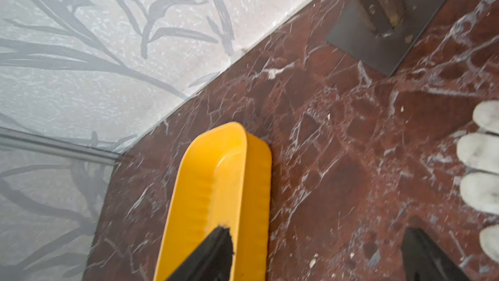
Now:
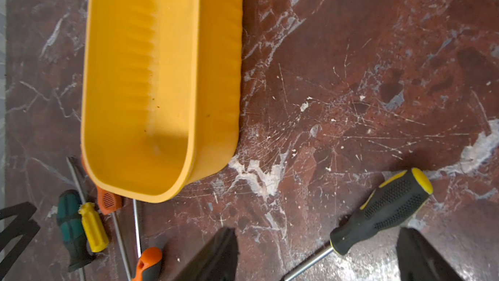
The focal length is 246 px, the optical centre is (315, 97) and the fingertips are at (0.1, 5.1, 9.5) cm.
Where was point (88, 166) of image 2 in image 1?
out of view
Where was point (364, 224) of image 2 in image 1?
out of view
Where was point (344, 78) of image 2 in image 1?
[338, 238]
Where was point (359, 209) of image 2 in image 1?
out of view
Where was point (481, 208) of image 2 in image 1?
out of view
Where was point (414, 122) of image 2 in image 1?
[389, 277]
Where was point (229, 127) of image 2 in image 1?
out of view
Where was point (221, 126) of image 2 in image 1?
out of view
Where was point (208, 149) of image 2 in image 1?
out of view
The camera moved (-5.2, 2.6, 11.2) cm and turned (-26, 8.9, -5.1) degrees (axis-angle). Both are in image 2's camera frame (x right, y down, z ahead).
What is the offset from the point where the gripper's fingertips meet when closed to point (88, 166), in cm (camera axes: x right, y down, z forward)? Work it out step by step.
Same point in image 1: out of view, so can't triangulate
Depth ≈ 24.1 cm
Right of the camera ≈ -22.3 cm
Down from the camera ≈ 6.3 cm
From the fingertips = (right, down, depth) - fingertips = (-22.3, 6.3, 24.1) - (0.1, 5.1, 9.5) = (-22.4, 1.2, 14.6) cm
Is that point where the fingertips would close? no
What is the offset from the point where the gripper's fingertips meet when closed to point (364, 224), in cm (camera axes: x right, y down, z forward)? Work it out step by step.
Same point in image 1: out of view, so can't triangulate
Depth ≈ 17.1 cm
Right of the camera ≈ 3.5 cm
Down from the camera ≈ 8.3 cm
From the fingertips = (right, down, depth) - fingertips = (3.5, 8.3, 17.1) - (0.1, 5.1, 9.5) = (3.4, 3.2, 7.6) cm
Is that point where the fingertips would close? no
